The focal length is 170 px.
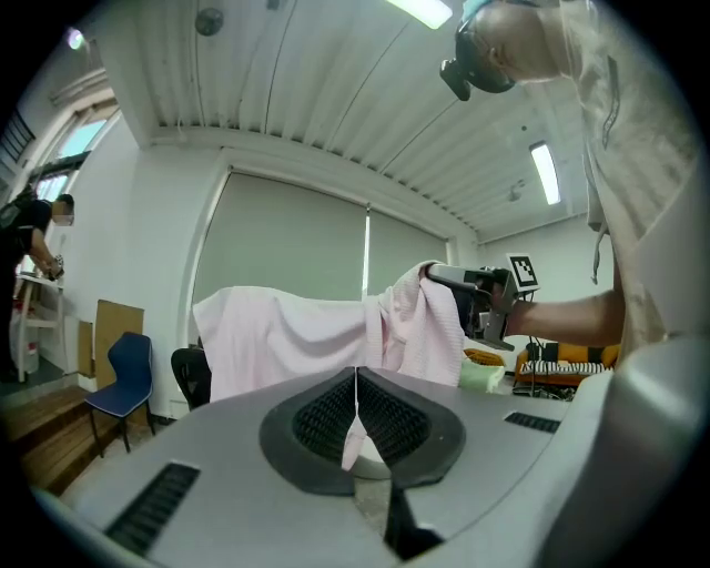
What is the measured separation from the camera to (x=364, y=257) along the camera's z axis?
2.046 m

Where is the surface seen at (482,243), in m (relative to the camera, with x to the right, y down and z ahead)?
(2.735, -0.899, 3.053)

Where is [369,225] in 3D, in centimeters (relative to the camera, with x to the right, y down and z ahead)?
(19.8, -78.8, 214.1)

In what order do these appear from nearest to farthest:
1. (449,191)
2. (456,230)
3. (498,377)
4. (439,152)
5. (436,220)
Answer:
(498,377), (439,152), (449,191), (436,220), (456,230)

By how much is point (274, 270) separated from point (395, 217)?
1.831 m

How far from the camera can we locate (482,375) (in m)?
1.203

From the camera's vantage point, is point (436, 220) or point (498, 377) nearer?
point (498, 377)

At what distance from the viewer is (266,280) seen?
1516mm

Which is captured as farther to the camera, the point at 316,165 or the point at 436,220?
the point at 436,220

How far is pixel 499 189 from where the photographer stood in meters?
1.800

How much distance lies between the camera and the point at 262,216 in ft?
5.084

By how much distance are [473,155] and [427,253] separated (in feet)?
5.088

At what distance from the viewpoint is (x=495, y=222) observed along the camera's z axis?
259.2 cm

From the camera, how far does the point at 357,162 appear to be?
1808 millimetres

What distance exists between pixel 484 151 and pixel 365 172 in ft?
4.798

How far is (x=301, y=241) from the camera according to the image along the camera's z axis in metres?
1.716

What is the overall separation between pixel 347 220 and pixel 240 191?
128.4 cm

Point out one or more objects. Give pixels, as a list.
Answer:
- chair (191, 378)
